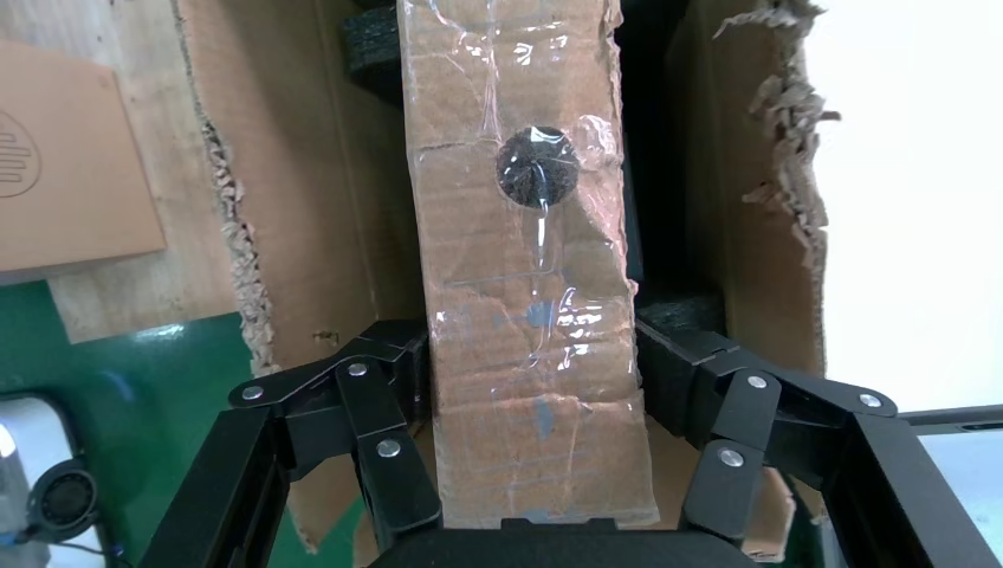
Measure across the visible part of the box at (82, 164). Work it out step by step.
Actual span ≈ 40.0 cm
Endpoints: (82, 62), (82, 266)
Span in the image = 266 - 62 = 204 px
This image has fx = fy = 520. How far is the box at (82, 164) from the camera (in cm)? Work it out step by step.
Depth = focal length * actual span / span in the image = 520 * 40.0 / 204 = 102.0 cm
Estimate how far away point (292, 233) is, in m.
0.326
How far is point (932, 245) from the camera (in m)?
0.393
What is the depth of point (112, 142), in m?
1.040
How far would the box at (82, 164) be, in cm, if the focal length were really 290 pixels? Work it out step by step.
Depth = focal length * actual span / span in the image = 290 * 40.0 / 204 = 56.9 cm
